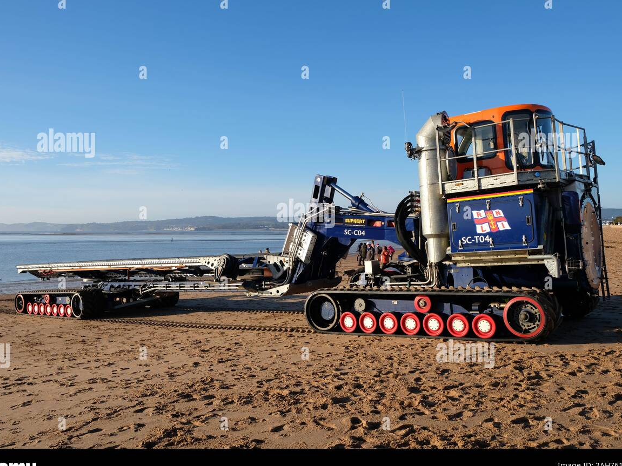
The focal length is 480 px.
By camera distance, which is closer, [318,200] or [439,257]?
[439,257]

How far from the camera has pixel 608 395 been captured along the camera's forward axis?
6.74 meters

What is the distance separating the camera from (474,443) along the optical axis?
526 cm

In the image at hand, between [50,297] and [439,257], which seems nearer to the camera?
[439,257]

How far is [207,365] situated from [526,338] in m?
6.34

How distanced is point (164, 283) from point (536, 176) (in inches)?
491

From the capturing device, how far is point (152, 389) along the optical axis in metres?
7.72

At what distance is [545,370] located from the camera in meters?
8.05

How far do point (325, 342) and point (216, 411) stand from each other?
477cm

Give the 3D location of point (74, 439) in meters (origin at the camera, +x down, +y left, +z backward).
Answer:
(2.48, 2.85, -5.72)

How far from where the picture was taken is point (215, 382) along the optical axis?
7993mm

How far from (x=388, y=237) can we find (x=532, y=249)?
360 cm

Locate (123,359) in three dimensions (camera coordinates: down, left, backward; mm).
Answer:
(2686, 3964, -10091)

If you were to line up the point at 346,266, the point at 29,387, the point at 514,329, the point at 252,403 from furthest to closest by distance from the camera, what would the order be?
1. the point at 346,266
2. the point at 514,329
3. the point at 29,387
4. the point at 252,403

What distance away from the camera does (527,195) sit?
970cm

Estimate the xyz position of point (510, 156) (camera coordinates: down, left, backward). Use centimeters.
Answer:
(-161, -422, -1024)

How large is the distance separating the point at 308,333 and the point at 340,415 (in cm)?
584

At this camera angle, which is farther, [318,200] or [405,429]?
[318,200]

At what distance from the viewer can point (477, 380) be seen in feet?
25.0

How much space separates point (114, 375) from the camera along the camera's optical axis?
8.77 metres

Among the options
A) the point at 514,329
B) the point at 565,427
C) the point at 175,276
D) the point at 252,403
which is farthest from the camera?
the point at 175,276

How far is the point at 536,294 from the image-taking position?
951 centimetres

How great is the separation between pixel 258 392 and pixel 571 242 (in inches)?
295
